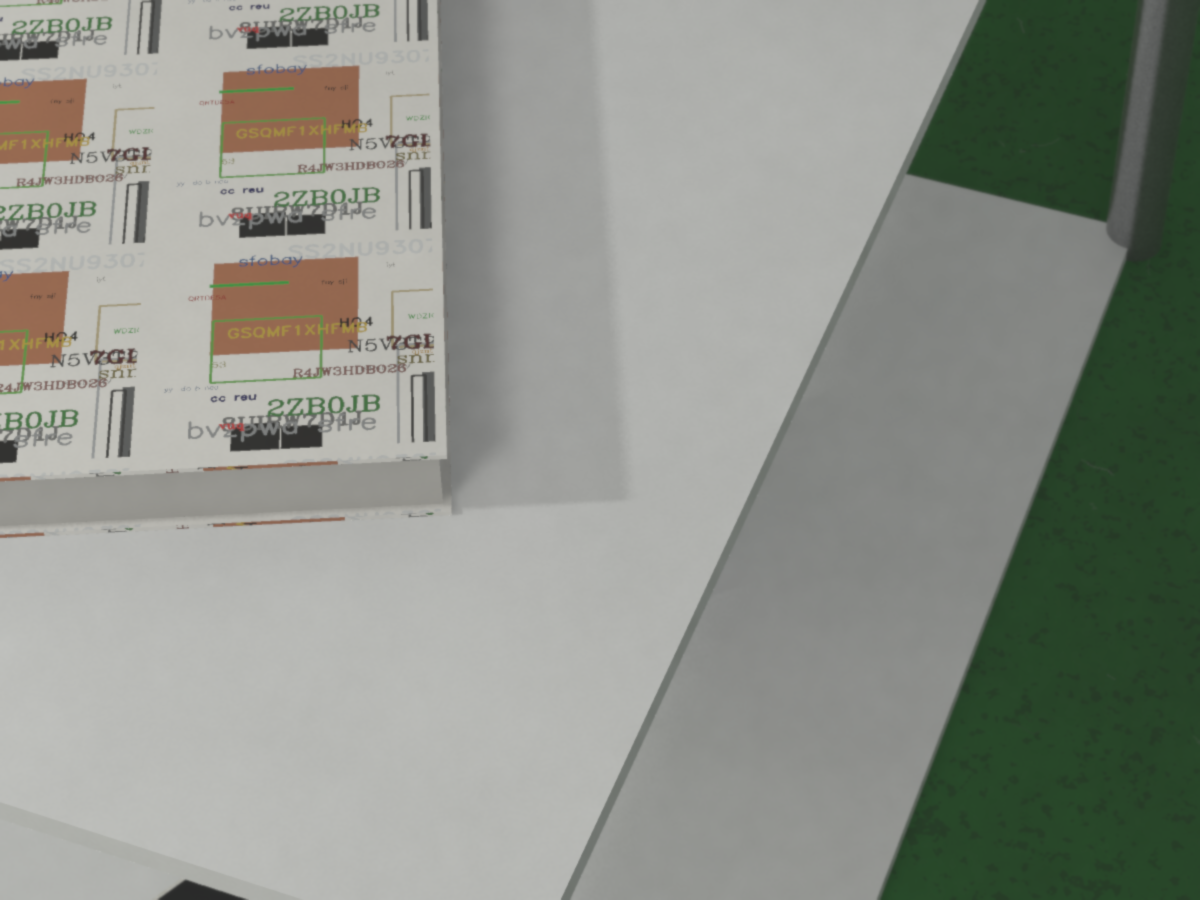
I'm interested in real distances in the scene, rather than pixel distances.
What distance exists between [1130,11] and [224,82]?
581 millimetres

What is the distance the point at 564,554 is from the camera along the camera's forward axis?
555mm

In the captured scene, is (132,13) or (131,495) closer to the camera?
(131,495)

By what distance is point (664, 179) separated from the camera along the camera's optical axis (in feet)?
2.032

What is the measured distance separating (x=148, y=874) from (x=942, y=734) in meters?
0.234

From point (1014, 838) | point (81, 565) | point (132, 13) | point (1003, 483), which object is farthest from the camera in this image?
point (1003, 483)

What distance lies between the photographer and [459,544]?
1.827 ft

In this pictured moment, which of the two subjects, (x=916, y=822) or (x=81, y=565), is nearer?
(x=81, y=565)

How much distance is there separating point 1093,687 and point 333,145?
39.7 cm

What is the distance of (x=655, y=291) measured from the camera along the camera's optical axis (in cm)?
59.8

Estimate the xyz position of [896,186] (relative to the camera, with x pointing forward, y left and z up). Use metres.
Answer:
(0.621, -0.060, 0.053)

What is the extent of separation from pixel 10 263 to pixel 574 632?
0.435 feet

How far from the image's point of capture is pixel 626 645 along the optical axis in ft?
1.774

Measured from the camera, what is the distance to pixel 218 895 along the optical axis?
862 millimetres

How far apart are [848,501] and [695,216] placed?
14.28 inches

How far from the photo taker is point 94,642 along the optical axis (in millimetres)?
544

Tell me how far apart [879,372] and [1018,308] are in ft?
0.180

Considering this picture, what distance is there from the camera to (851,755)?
90.0cm

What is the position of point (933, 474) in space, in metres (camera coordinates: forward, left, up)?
(0.971, -0.105, -0.008)

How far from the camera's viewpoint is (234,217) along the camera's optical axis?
0.591 metres

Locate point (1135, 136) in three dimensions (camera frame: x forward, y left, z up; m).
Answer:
(1.000, -0.173, 0.101)

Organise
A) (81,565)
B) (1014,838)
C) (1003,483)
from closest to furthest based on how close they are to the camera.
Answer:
(81,565) → (1014,838) → (1003,483)

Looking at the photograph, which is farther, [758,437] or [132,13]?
[132,13]
